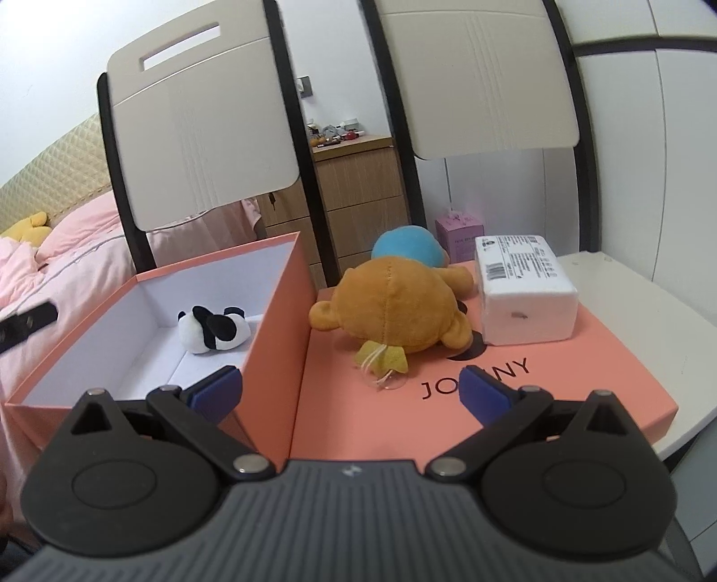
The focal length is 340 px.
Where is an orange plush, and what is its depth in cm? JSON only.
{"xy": [395, 309], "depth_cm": 25.8}
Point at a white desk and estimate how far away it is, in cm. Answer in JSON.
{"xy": [628, 287], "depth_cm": 34.7}
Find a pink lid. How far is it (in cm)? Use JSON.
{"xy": [560, 381], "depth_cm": 21.9}
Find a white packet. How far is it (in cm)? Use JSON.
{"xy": [524, 291], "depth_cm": 24.8}
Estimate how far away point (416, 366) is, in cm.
28.2
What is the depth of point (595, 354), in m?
0.229
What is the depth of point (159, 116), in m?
0.399
